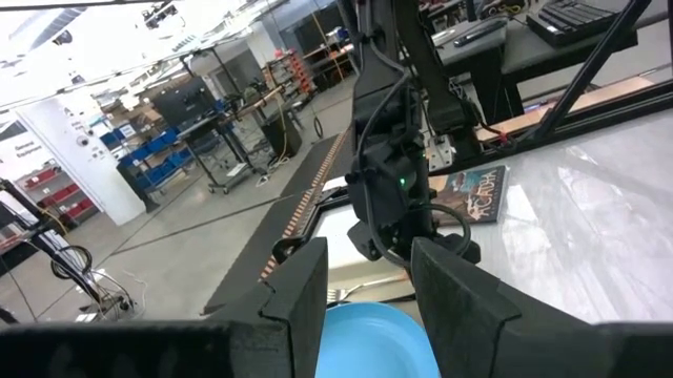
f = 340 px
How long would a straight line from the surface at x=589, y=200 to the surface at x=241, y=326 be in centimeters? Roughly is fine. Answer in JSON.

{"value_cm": 65}

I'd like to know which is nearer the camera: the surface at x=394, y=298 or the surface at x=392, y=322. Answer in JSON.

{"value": "surface at x=392, y=322"}

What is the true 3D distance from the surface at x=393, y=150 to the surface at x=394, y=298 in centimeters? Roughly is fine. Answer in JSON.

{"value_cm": 28}

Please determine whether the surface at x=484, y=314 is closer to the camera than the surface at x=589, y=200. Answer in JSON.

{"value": true}

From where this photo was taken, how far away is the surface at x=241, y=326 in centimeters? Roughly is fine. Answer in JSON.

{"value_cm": 4}

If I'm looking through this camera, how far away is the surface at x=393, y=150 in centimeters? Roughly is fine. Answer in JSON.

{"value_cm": 38}

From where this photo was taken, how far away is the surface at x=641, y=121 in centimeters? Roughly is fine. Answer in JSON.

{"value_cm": 63}

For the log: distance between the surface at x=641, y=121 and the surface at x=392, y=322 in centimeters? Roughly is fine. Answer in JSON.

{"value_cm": 60}

